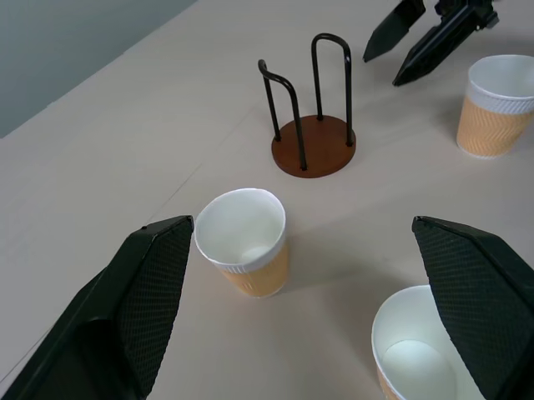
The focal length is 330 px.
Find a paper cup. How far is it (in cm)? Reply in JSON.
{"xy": [239, 231], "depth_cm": 30.2}
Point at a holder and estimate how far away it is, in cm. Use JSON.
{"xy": [329, 149], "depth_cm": 40.0}
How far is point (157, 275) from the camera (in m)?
0.074
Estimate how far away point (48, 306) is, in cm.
36.9
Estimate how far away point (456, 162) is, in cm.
35.8
